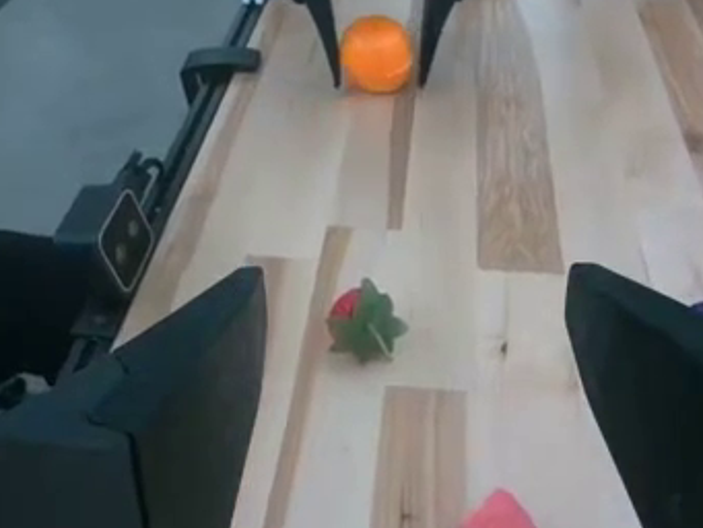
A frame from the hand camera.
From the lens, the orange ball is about nineteen inches away.
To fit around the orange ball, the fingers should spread two inches.
